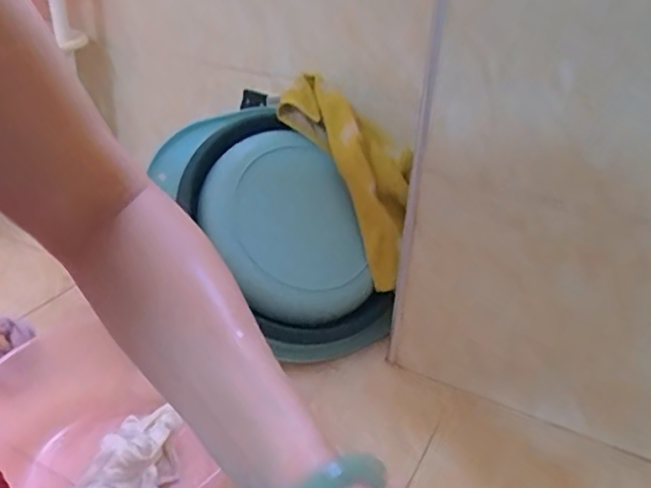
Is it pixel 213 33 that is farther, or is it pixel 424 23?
pixel 213 33

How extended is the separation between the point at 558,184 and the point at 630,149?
0.073m

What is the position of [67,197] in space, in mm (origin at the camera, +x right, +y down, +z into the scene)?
(-135, -25, 304)

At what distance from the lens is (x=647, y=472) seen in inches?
25.76

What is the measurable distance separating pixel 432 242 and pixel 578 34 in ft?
0.927

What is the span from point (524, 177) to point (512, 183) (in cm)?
1.5

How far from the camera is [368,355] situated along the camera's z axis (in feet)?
2.595

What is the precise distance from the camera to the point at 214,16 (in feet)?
3.067

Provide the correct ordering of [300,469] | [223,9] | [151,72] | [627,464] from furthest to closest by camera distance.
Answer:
[151,72] → [223,9] → [627,464] → [300,469]

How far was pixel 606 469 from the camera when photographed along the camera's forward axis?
667mm

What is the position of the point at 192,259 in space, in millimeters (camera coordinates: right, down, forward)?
(-74, 9, 323)

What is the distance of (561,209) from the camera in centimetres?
60.1

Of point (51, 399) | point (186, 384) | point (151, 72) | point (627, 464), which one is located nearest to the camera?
point (186, 384)

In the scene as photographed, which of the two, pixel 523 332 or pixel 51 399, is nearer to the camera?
pixel 523 332

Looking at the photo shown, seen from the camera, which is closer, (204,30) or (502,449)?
(502,449)

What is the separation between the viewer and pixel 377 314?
0.794 metres

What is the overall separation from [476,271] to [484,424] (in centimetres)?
20.5

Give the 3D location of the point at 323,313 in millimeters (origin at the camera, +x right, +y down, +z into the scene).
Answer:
(-3, 99, 827)

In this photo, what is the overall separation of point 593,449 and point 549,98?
413 millimetres

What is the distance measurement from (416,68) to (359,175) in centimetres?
15.7

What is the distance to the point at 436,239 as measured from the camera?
0.671m

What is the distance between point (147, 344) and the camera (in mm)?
309

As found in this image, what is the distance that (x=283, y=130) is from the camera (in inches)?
32.43
